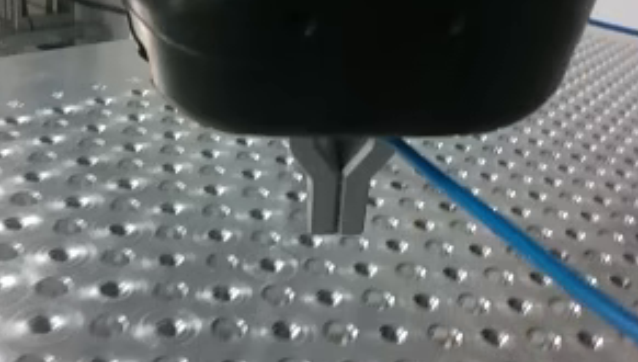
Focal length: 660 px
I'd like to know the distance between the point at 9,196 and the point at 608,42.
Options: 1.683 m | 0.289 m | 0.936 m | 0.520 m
0.520 m

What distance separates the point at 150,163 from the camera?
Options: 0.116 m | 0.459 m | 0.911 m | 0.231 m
0.231 m

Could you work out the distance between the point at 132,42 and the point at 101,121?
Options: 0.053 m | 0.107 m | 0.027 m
0.107 m

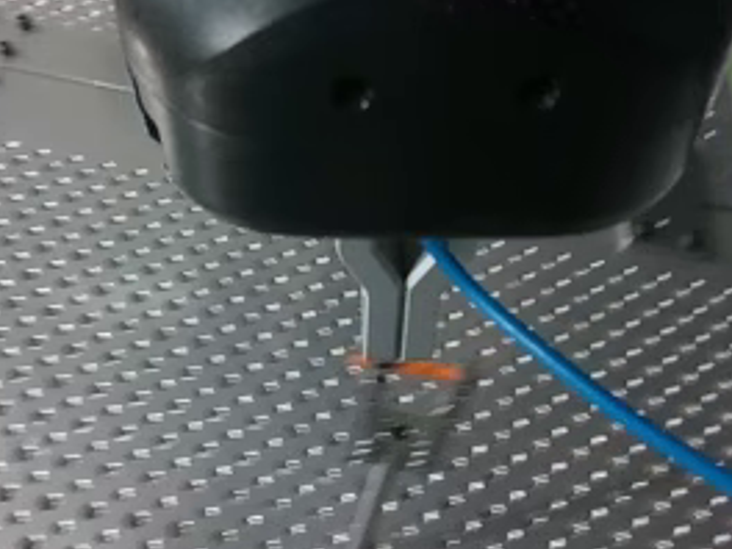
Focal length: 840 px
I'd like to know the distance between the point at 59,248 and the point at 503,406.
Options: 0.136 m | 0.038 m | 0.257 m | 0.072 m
0.257 m

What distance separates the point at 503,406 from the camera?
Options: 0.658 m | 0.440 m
0.440 m

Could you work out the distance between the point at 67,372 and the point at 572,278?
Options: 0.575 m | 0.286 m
0.286 m

